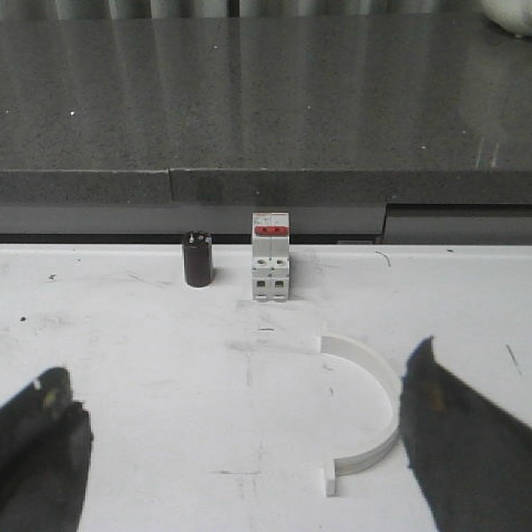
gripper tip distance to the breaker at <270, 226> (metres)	0.40
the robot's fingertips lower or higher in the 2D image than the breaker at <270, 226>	lower
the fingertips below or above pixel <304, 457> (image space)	above
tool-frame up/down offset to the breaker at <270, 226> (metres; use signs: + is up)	-0.08
